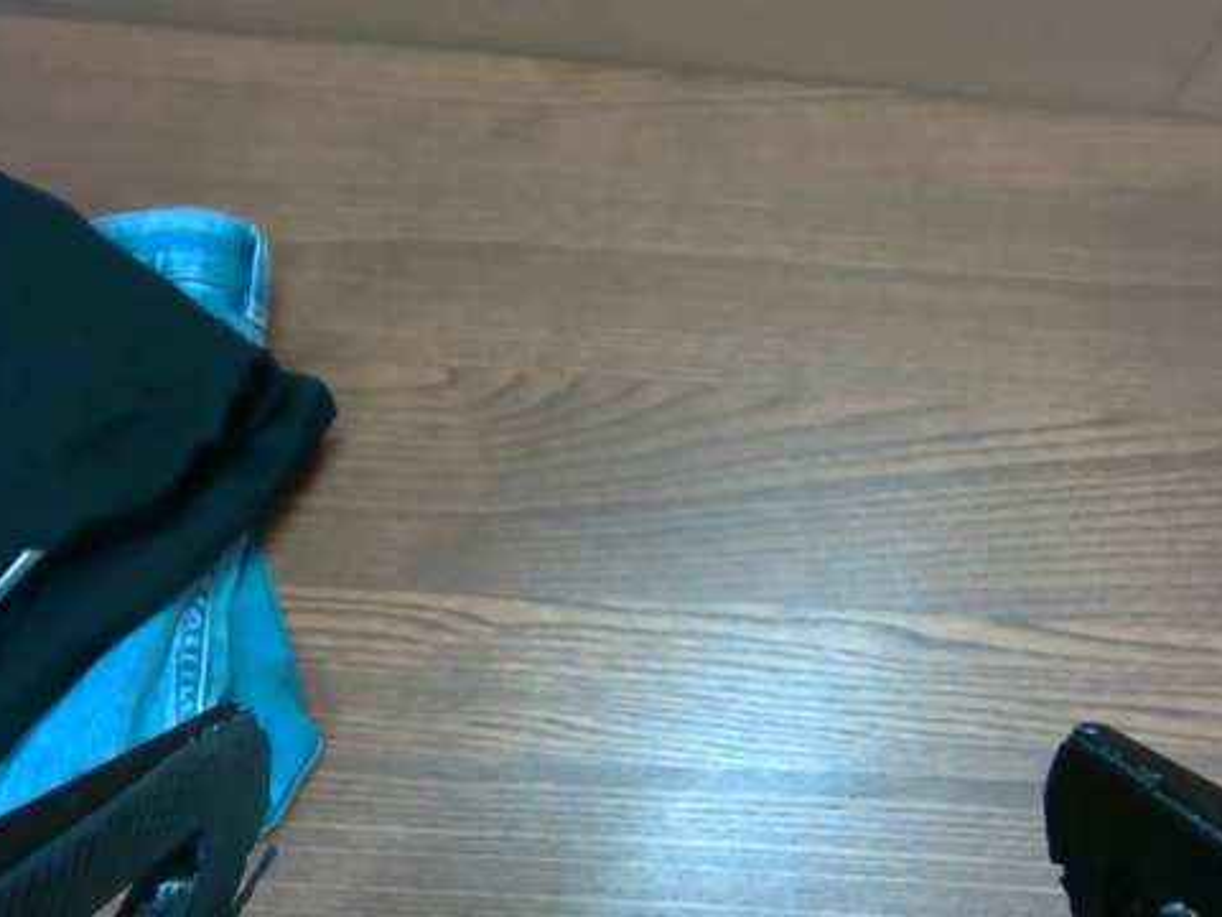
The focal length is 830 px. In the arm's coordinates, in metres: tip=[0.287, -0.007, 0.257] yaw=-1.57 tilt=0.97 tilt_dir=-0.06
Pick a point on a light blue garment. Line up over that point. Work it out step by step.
Light blue garment: at (207, 653)
Going straight down, the gripper lands at: (599, 870)
Error right in the image: about -0.158 m
Error up in the image: about 0.073 m
Image right, in the arm's axes = (cos(yaw), sin(yaw)) = (cos(-1.57), sin(-1.57)) = (0.001, -1.000)
Image up, in the arm's axes = (-sin(yaw), cos(yaw)) = (1.000, 0.001)
Move = error right * image right + error up * image up = -0.158 * (0.001, -1.000) + 0.073 * (1.000, 0.001) = (0.073, 0.158) m
New position = tip + move = (0.287, -0.007) + (0.073, 0.158) = (0.360, 0.151) m
Distance to move = sqrt(0.073^2 + 0.158^2) = 0.174 m
Lined up before moving (within 0.02 m)? 0.174 >= 0.02, so no
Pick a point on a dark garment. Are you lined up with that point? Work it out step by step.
Dark garment: at (82, 429)
Going straight down, the gripper lands at: (599, 870)
Error right in the image: about -0.212 m
Error up in the image: about 0.150 m
Image right, in the arm's axes = (cos(yaw), sin(yaw)) = (cos(-1.57), sin(-1.57)) = (0.001, -1.000)
Image up, in the arm's axes = (-sin(yaw), cos(yaw)) = (1.000, 0.001)
Move = error right * image right + error up * image up = -0.212 * (0.001, -1.000) + 0.150 * (1.000, 0.001) = (0.150, 0.212) m
New position = tip + move = (0.287, -0.007) + (0.150, 0.212) = (0.437, 0.205) m
Distance to move = sqrt(0.150^2 + 0.212^2) = 0.260 m
Lined up (within 0.02 m)? 0.260 >= 0.02, so no
